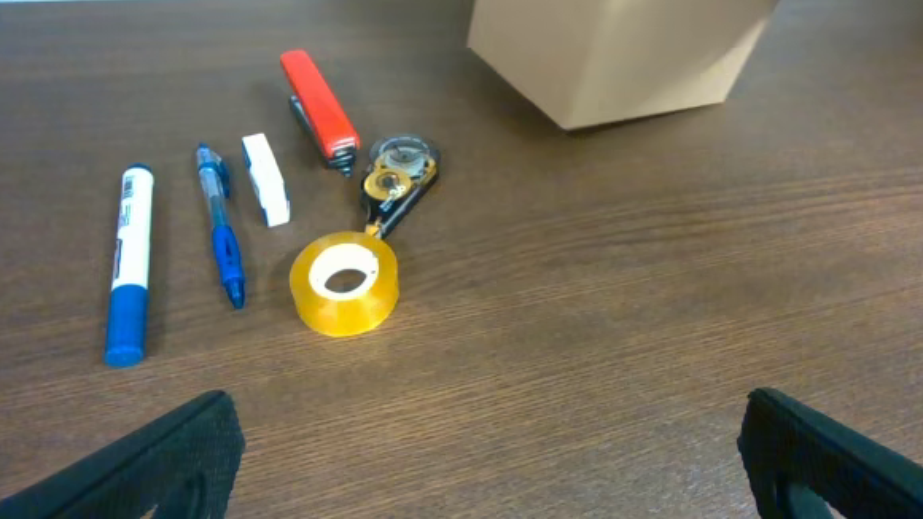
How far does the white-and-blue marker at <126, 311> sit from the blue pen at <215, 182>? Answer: 9.9cm
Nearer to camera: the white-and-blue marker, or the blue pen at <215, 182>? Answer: the white-and-blue marker
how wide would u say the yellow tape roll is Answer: 5.2cm
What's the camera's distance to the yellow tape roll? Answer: 25.0cm
